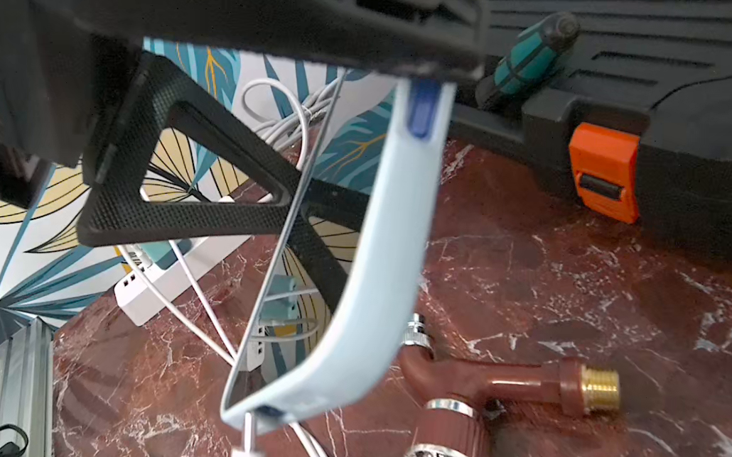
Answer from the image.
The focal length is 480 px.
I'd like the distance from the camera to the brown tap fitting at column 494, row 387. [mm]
271 millimetres
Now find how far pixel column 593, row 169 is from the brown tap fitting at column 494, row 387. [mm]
134 millimetres
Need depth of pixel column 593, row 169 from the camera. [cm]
32.1 centimetres
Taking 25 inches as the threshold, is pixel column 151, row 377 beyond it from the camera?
no
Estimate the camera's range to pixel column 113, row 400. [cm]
39.1 centimetres
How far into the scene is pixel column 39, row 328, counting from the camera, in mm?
539 millimetres
